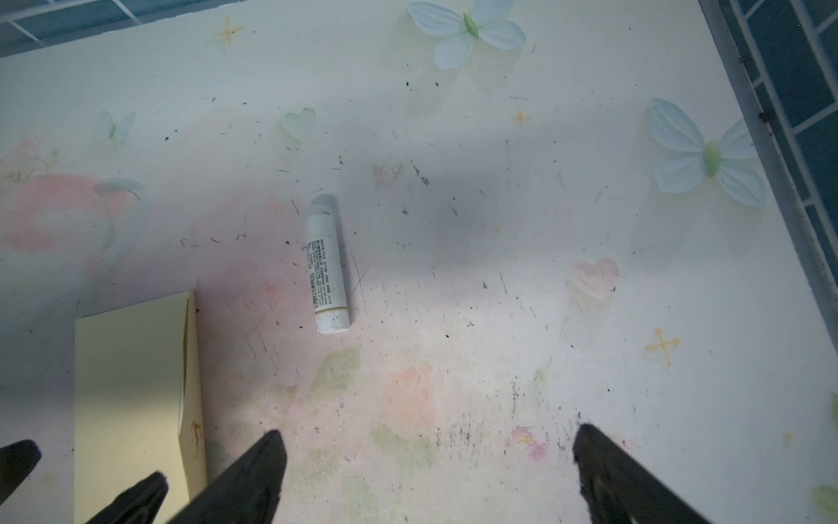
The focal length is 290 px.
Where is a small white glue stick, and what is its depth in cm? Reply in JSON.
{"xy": [327, 267], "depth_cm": 23.1}
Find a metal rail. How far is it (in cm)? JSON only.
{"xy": [765, 138], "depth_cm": 25.2}
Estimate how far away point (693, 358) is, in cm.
22.3
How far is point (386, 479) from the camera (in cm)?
22.4
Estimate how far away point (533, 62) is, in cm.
27.7
